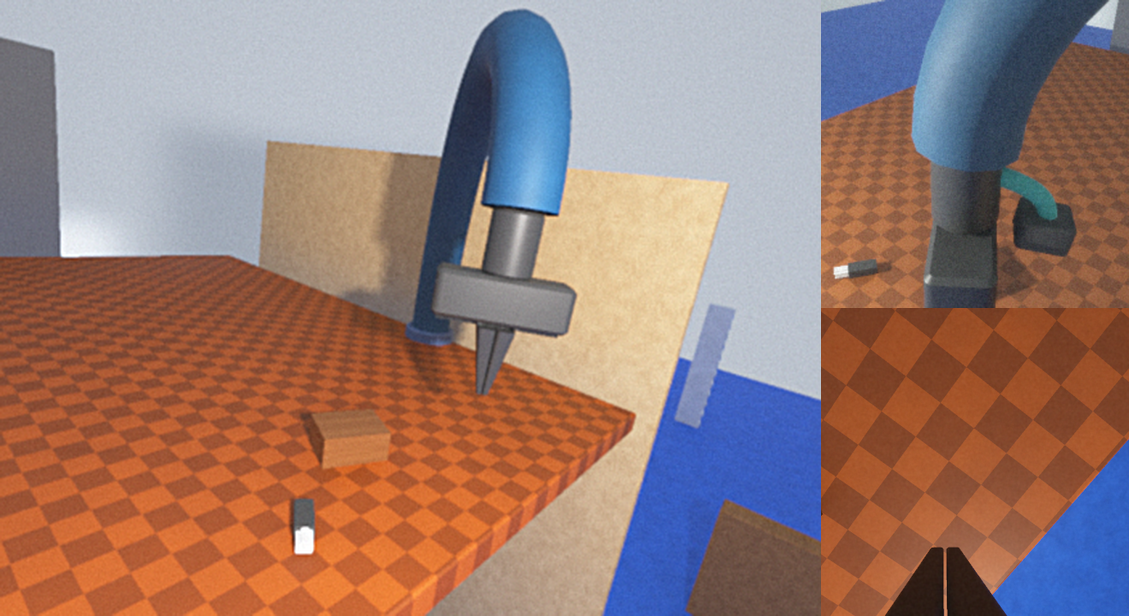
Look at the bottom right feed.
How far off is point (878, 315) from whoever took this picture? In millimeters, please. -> 160 millimeters
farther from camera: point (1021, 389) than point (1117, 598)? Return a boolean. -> false
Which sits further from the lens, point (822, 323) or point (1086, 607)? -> point (1086, 607)
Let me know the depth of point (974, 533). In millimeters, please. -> 191 millimeters
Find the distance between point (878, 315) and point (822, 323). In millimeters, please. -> 33 millimeters
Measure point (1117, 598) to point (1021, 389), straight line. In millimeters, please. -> 1340 millimeters
